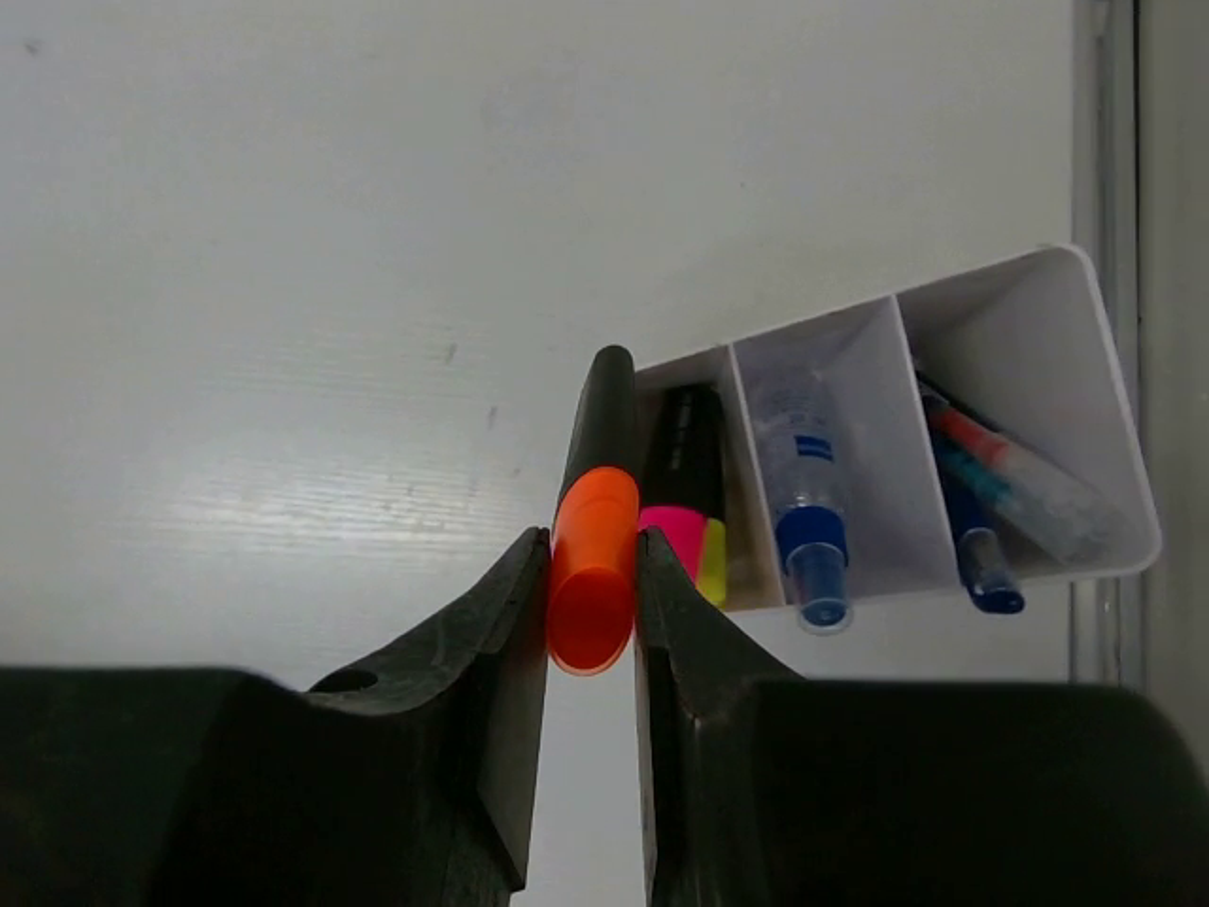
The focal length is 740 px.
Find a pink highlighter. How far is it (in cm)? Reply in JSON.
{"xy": [682, 473], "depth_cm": 27.7}
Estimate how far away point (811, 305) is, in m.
0.346
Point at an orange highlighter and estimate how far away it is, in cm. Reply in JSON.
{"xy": [590, 613], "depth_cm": 9.8}
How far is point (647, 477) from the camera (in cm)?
28.2
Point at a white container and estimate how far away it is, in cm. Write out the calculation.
Position in the image: (1009, 335)
Edges: (857, 305), (936, 593)
Size in the image = sqrt((936 - 857)**2 + (593 - 305)**2) = 299 px
True size ~ 9.4 cm
Depth = focal length * true size / size in the image = 740 * 9.4 / 299 = 23.3 cm
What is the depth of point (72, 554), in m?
0.356
